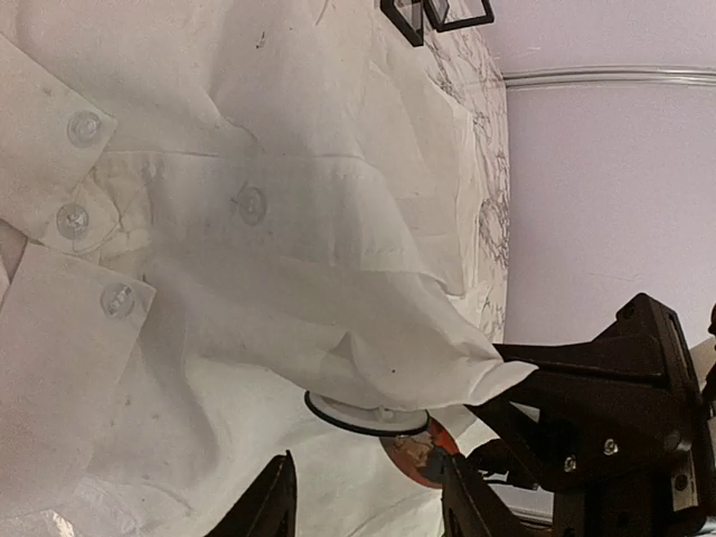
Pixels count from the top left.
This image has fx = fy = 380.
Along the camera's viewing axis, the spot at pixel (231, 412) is fifteen centimetres out.
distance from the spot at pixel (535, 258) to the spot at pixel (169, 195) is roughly seventy-five centimetres
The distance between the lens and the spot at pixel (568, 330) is seventy centimetres.
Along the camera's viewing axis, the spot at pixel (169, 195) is twelve centimetres out.
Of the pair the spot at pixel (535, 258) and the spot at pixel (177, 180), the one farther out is the spot at pixel (535, 258).
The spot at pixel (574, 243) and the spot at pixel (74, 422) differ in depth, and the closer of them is the spot at pixel (74, 422).
